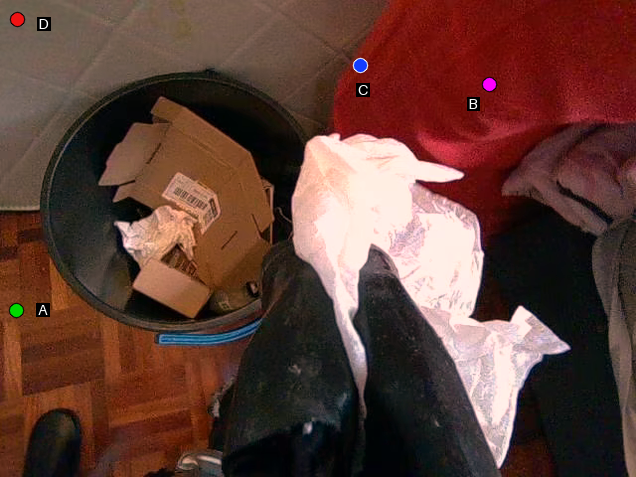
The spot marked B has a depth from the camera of 25.4 cm.
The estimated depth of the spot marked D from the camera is 36.0 cm.
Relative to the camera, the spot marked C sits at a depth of 36.2 cm.
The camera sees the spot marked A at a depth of 66.2 cm.
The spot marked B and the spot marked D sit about 40.5 cm from each other.
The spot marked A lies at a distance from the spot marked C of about 67.6 cm.
